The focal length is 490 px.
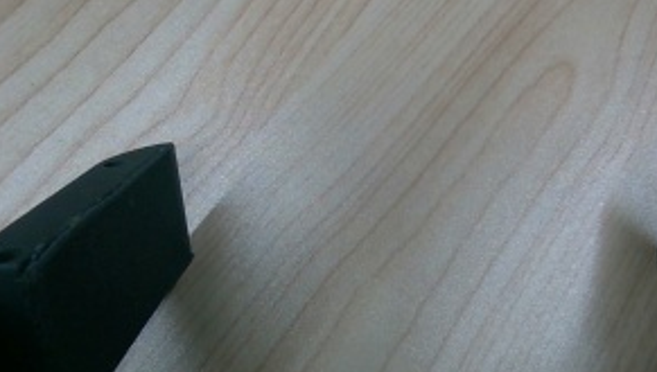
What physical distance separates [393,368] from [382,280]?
0.052ft

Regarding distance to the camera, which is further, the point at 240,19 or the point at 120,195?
the point at 240,19

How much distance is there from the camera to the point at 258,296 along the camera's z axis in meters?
0.096

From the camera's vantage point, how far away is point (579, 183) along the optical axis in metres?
0.097

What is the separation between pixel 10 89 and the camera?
0.392ft

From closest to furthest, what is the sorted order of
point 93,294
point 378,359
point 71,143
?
point 93,294 < point 378,359 < point 71,143

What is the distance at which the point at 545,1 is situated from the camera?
114mm

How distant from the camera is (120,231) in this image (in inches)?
2.80

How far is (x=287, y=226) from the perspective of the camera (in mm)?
100

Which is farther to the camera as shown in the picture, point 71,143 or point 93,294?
point 71,143

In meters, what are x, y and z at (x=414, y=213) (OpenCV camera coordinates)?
(0.018, 0.005, 0.099)

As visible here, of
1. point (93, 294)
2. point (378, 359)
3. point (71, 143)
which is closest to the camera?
point (93, 294)

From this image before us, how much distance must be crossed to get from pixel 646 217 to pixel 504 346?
0.040 m

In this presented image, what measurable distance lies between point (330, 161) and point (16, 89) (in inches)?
2.96

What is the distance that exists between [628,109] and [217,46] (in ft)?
0.314

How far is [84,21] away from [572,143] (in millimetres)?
119

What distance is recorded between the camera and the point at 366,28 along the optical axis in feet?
0.381

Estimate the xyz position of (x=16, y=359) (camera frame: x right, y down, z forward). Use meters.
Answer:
(-0.035, 0.019, 0.060)

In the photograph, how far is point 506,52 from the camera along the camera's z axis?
110 millimetres

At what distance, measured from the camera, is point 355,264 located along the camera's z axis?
3.78 inches

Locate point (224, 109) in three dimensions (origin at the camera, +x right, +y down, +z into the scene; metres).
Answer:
(-0.023, -0.017, 0.112)

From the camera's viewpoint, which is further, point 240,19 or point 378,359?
point 240,19

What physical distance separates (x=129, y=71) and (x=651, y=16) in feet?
0.414
